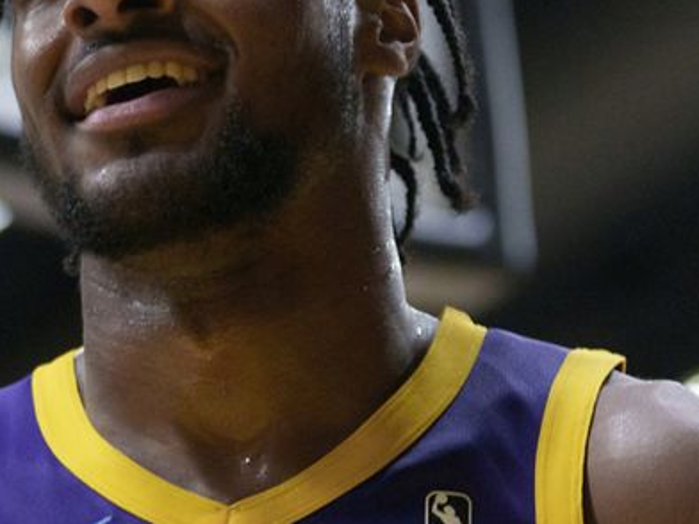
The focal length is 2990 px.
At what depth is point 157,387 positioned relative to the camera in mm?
2671

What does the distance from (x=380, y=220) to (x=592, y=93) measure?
7465 millimetres

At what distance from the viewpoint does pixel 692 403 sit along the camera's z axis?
2.58 metres

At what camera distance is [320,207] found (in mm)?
2662

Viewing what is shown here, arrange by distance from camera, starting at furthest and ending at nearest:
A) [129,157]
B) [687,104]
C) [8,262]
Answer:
[8,262] → [687,104] → [129,157]

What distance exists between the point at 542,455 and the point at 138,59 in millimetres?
484

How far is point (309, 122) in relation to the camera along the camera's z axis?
2614mm

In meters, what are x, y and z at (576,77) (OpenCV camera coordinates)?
(0.77, -0.62, 10.15)

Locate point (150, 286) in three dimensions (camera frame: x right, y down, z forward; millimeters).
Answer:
(-177, 21, 2667)

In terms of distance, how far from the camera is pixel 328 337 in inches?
105

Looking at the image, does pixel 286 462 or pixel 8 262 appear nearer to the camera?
pixel 286 462

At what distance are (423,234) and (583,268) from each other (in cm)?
490

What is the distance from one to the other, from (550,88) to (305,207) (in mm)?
7612

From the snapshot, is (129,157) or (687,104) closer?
(129,157)

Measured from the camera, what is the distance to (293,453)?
262 centimetres

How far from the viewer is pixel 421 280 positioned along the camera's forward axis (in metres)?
6.35

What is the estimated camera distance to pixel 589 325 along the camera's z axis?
38.2 feet

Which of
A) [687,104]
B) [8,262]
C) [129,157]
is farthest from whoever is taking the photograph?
[8,262]

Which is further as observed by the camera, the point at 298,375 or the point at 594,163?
the point at 594,163

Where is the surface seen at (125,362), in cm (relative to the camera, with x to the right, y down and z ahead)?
(-20, 9, 269)

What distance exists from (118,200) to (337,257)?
0.83 feet

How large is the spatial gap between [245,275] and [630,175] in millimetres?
7955

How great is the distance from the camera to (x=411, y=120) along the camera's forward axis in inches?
122
